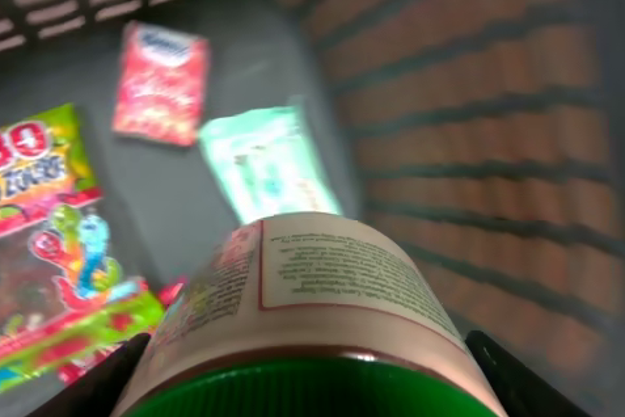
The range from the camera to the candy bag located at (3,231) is 25.7 centimeters.
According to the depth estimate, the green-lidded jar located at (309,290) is 7.2 centimeters from the camera.
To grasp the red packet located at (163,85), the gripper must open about 5.5 centimeters.
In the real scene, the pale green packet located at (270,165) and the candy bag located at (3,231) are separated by 17.6 centimeters, point to point.
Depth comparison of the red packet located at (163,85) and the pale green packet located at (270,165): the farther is the pale green packet.
